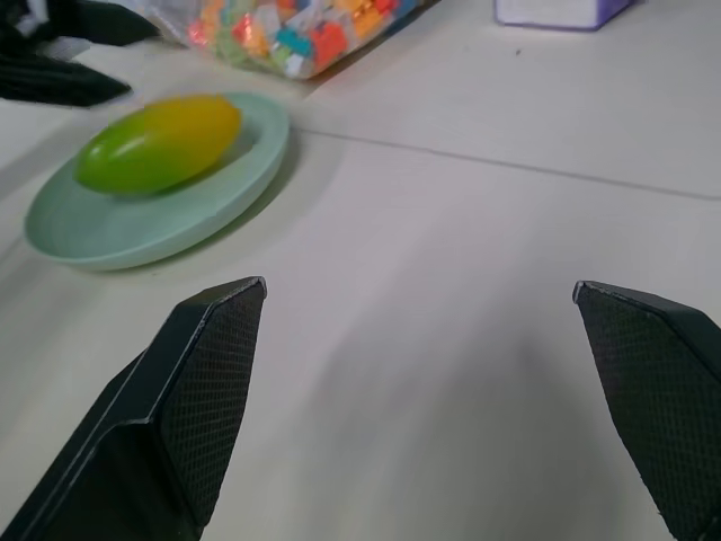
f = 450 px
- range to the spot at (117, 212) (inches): 12.3
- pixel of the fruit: (158, 141)
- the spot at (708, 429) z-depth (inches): 2.5
